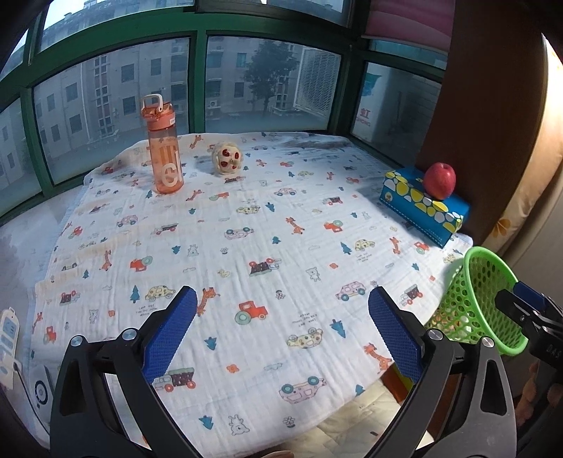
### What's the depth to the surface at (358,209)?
49.7 cm

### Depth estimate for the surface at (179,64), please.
45.9 cm

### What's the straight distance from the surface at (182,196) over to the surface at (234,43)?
52.2 cm

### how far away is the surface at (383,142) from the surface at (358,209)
83.2 cm

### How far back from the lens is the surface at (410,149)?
109.2 cm

